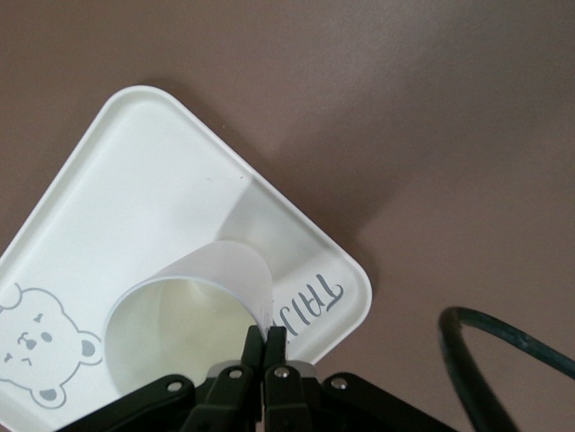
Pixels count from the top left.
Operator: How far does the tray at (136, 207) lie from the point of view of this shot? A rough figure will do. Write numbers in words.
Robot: twenty-four centimetres
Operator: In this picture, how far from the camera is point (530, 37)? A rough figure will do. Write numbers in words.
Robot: twenty centimetres
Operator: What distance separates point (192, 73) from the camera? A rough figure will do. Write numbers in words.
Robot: twenty-two centimetres
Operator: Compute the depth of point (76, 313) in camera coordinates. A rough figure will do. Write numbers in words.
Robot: twenty-seven centimetres
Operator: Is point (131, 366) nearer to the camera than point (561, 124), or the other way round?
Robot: point (131, 366)
